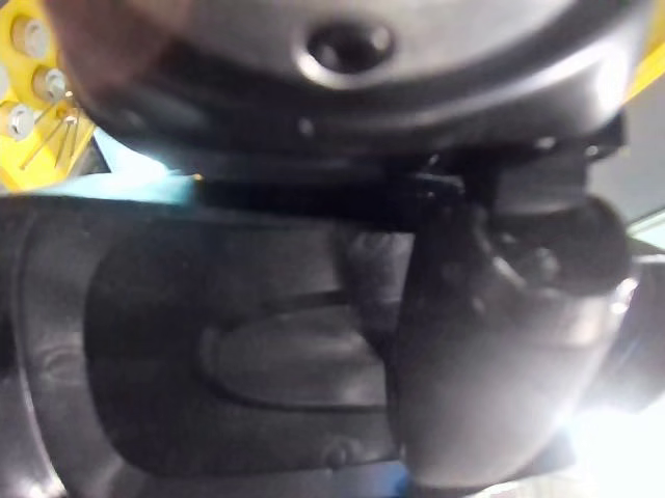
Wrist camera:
What's the z-distance of pixel (417, 225) from the camera in centimetres?
6.8 cm
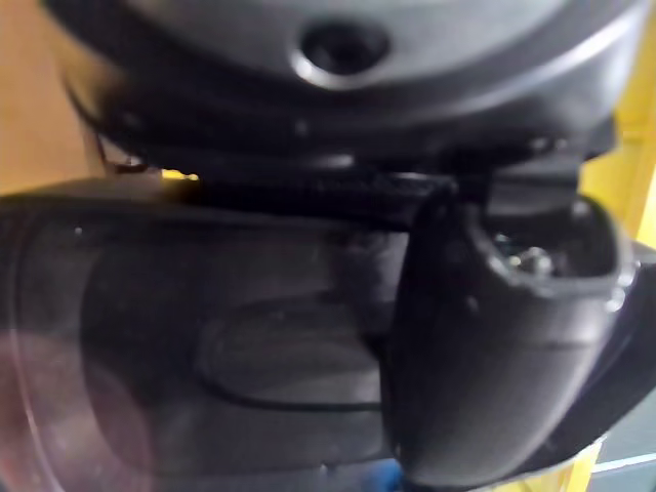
What's the z-distance of pixel (537, 193) from the camera in centimetres?
4.8 cm
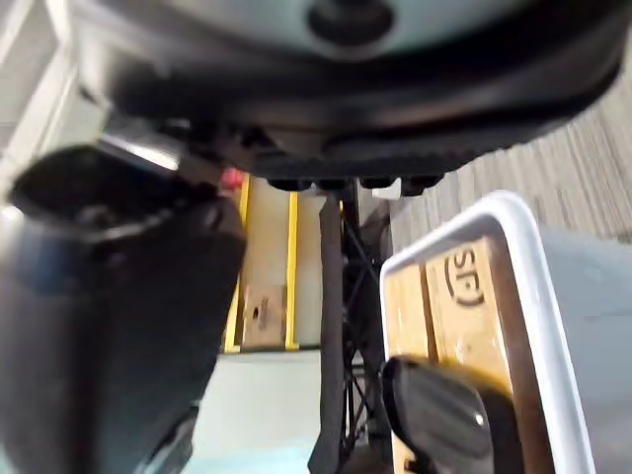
What's the z-distance of pixel (223, 52) from the camera in centimetres?
4.5 cm
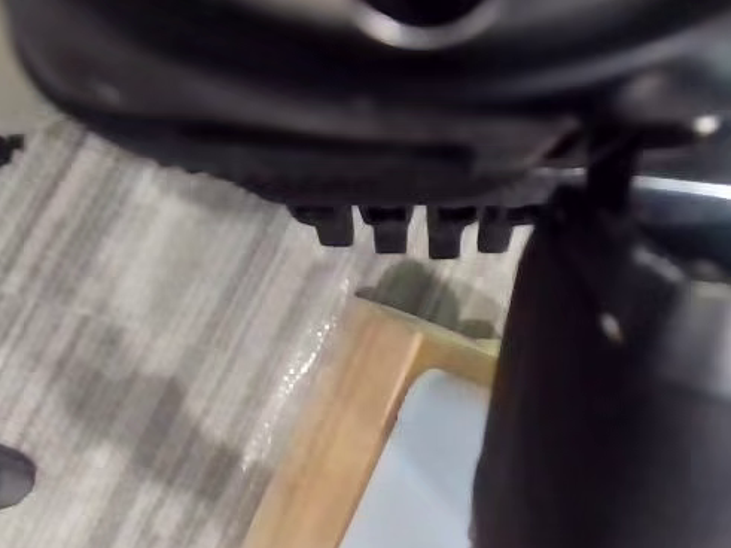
What's the z-distance of pixel (225, 381) from the camera in centimetres?
70.3 cm
